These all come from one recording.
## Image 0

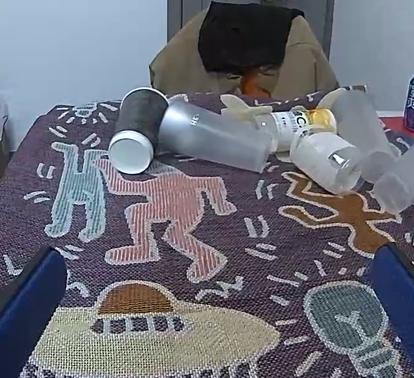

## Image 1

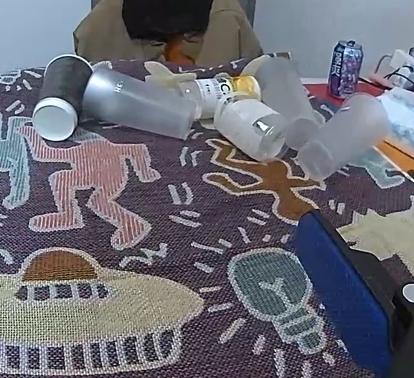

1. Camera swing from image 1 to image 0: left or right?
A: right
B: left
B
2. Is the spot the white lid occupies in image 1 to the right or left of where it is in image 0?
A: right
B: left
B
